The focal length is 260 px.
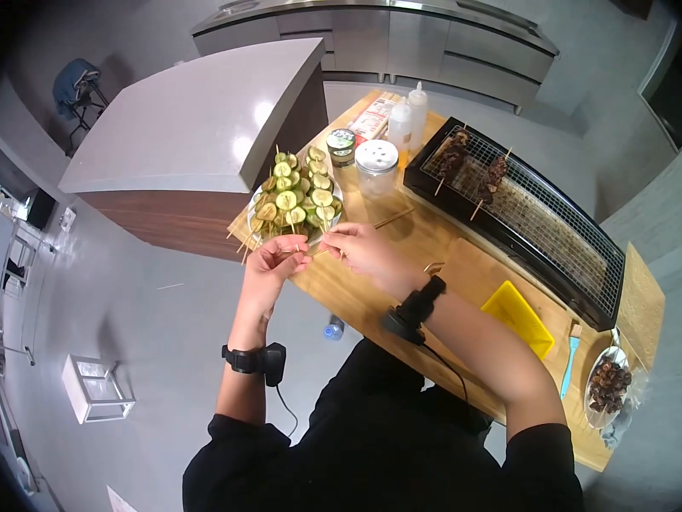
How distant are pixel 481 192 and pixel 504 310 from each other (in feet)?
0.77

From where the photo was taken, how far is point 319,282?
0.50 m

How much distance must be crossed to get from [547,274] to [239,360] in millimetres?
598

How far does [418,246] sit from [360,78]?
1.97 metres

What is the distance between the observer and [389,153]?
474 mm

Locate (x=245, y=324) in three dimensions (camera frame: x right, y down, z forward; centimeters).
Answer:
(-14.5, 10.1, 36.6)

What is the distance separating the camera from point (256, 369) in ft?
1.22

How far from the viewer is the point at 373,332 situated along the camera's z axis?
45.6 cm

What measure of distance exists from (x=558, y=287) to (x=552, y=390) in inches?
11.99

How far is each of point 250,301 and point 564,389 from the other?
659 millimetres

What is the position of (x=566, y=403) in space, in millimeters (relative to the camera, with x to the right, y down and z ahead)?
(504, 330, 350)

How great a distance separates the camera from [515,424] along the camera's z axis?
0.21 metres

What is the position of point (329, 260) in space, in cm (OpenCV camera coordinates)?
(-2.3, 1.0, 51.2)

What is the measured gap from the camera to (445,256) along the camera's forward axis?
1.611ft

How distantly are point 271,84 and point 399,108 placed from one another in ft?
5.71

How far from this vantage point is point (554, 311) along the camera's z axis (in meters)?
0.41

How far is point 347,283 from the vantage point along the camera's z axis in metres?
0.49

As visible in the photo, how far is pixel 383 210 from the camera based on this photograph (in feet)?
1.78
